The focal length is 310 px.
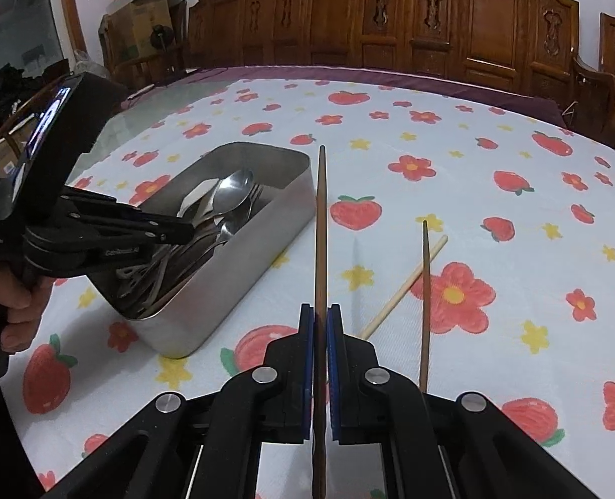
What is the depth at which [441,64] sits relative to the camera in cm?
95.9

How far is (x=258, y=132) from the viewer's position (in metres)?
0.46

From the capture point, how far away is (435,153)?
36.0 centimetres

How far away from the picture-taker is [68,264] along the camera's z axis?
0.417 ft

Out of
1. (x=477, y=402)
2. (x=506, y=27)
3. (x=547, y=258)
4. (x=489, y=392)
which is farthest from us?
(x=506, y=27)

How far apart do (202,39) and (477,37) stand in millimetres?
1558

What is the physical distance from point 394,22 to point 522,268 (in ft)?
3.98

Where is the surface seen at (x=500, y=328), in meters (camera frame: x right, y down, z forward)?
(0.138, 0.058, 0.187)

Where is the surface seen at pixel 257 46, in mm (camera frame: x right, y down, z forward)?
(-278, -1066, 1365)

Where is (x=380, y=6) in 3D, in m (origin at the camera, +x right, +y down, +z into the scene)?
(0.292, -1.003, 0.960)

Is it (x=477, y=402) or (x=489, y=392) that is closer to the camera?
(x=477, y=402)

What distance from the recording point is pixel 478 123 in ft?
1.38

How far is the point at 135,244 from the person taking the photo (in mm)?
157

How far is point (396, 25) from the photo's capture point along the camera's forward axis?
3.187ft

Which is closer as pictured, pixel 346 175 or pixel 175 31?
pixel 346 175

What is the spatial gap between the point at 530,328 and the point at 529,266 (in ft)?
0.21

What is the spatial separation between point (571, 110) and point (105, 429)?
49.98 inches

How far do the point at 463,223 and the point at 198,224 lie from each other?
253mm

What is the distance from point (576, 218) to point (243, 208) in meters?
0.36

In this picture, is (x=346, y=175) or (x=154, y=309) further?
(x=346, y=175)

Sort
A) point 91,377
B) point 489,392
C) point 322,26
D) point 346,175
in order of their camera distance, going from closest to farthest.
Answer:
point 489,392, point 91,377, point 346,175, point 322,26

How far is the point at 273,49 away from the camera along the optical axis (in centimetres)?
132.7

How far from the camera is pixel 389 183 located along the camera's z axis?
322 millimetres
